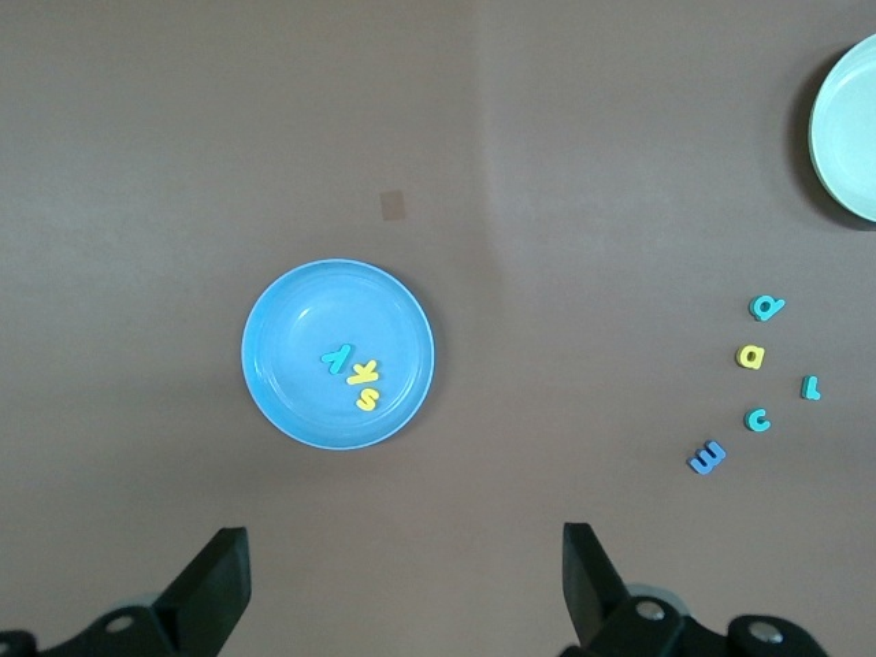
Prompt: What's the blue plate near (336, 318)'s width? [inches] No need to be exact.
Response: 8 inches

